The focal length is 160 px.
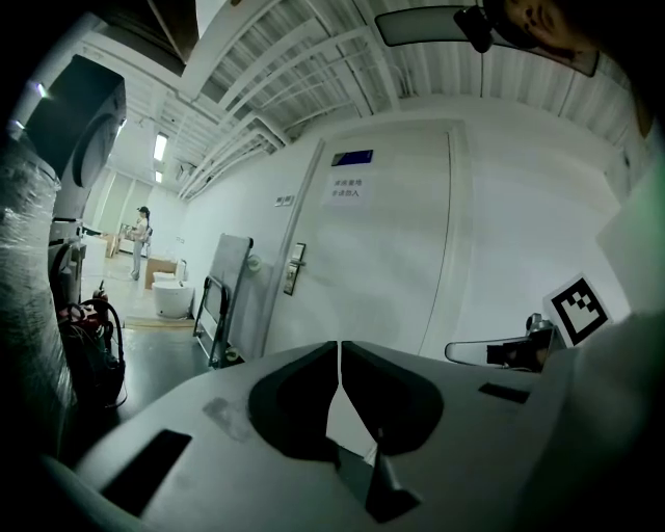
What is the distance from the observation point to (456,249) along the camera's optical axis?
580mm

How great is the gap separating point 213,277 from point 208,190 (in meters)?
2.96

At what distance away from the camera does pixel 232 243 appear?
1150 mm

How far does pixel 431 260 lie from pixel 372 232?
312 millimetres

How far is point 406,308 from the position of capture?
63.8 centimetres

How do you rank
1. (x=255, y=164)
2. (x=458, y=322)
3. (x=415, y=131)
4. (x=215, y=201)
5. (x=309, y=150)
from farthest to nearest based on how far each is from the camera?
(x=215, y=201), (x=255, y=164), (x=309, y=150), (x=415, y=131), (x=458, y=322)

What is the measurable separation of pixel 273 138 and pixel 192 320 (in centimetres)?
267.3

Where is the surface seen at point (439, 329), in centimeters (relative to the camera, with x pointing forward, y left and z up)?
(55.6, -43.3, -26.9)

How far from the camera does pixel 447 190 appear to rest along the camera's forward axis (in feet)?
2.08

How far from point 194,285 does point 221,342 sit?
70.70 inches

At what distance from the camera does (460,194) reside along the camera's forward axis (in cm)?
59.8

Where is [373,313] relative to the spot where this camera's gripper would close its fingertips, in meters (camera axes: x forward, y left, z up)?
(0.588, -0.172, -0.169)

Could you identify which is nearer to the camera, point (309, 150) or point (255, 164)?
point (309, 150)

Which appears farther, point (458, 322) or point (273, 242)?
point (273, 242)

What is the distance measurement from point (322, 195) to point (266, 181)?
894mm

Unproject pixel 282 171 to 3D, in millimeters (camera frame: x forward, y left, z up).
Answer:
(1334, 502, 896)

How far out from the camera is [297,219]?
104.0 centimetres

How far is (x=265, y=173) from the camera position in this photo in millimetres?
1499

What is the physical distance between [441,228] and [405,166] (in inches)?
16.11

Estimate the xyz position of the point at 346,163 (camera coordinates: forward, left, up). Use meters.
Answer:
(0.933, -0.079, 0.675)

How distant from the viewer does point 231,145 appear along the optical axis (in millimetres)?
1514

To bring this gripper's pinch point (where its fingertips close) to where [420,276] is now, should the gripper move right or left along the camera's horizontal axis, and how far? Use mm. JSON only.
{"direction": "right", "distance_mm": 366}

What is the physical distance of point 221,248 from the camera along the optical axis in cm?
123.8

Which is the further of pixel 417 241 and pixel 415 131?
pixel 415 131

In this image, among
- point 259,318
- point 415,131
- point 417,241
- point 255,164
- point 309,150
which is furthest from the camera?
point 255,164

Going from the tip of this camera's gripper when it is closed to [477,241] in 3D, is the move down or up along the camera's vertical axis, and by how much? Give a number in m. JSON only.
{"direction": "up", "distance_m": 0.156}

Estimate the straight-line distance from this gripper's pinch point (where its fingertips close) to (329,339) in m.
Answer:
0.73
